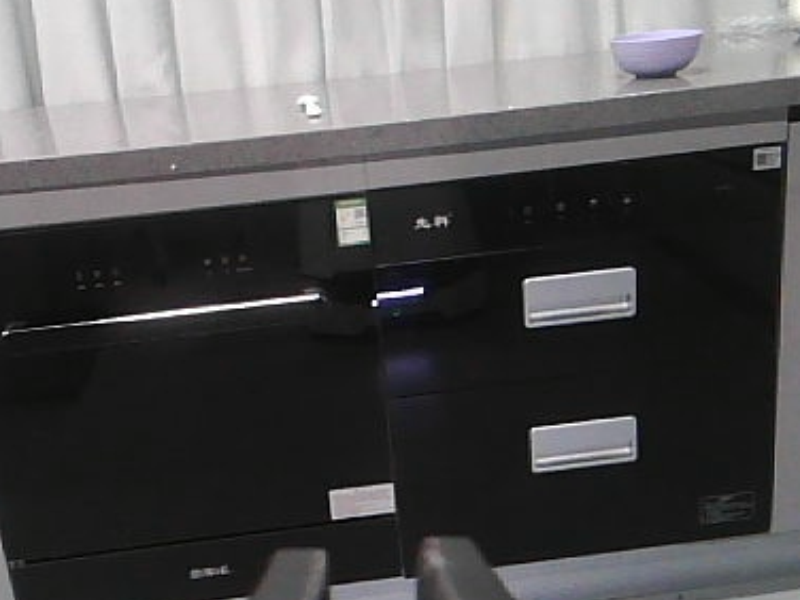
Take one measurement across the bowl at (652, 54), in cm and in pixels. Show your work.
Physical size ≈ 11.4 cm
Opposite edges: (616, 58), (699, 51)
Size in pixels = √((699 − 616)² + (58 − 51)²) = 83 px
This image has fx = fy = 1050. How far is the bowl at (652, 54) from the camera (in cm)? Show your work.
Depth = focal length × physical size / size in pixels = 1050 × 11.4 / 83 = 144.2 cm
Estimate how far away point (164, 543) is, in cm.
160.1
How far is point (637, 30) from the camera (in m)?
2.026
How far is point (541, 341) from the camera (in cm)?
154.0
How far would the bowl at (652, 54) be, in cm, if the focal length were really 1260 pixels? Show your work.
Depth = focal length × physical size / size in pixels = 1260 × 11.4 / 83 = 173.1 cm
